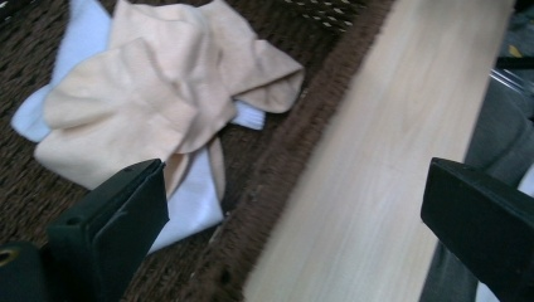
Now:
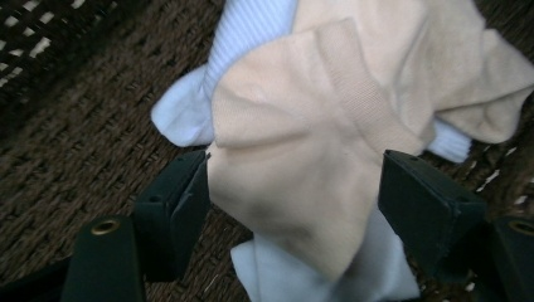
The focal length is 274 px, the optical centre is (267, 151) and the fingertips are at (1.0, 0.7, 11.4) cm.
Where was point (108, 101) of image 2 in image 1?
out of view
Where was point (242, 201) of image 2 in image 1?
[73, 165]
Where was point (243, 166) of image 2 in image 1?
[73, 140]
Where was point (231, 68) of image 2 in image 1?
[66, 77]
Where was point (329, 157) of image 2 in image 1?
[133, 127]
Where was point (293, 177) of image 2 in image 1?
[108, 142]
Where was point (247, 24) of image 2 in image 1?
[77, 48]
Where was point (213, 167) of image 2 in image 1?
[49, 144]
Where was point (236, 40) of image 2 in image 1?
[70, 59]
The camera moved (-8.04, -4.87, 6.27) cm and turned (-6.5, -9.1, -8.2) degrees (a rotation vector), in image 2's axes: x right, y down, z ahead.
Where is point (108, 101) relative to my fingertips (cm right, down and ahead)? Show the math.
Same point in image 1: out of view, so can't triangulate
Estimated depth ≈ 16.5 cm
Right of the camera = (x - centre x) × depth / focal length = (108 - 267) × 16.5 / 274 = -9.6 cm
Down from the camera = (y - centre y) × depth / focal length = (101 - 151) × 16.5 / 274 = -3.0 cm
From the fingertips = (right, down, depth) - fingertips = (-9.6, -3.0, 16.5) - (1.0, 0.7, 11.4) = (-10.6, -3.7, 5.1) cm
If I closed now, would that point be between the fingertips? no
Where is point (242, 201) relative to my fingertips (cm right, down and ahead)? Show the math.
Same point in image 1: (73, 165)
Lens distortion: small
Corrected for the turn = (73, 165) rotated by (6.5, 9.1, 8.2) degrees = (133, 112)
Shift in x = 133 - 242 = -109 px
Pixels from centre = 133 - 267 = -134 px
Depth = (focal length × move right - pixels from centre × move ahead) / shift = (274 × (-8.04) - (-134) × 6.27) / (-109) = (-2202.96 - (-840.18)) / (-109) = -1362.78 / (-109) = 12.5 cm
Right of the camera = (x - centre x) × depth / focal length = (242 - 267) × 12.5 / 274 = -1.1 cm
Down from the camera = (y - centre y) × depth / focal length = (201 - 151) × 12.5 / 274 = 2.3 cm
From the fingertips = (right, down, depth) - fingertips = (-1.1, 2.3, 12.5) - (1.0, 0.7, 11.4) = (-2.1, 1.6, 1.1) cm
If I closed now, would that point be between the fingertips? no
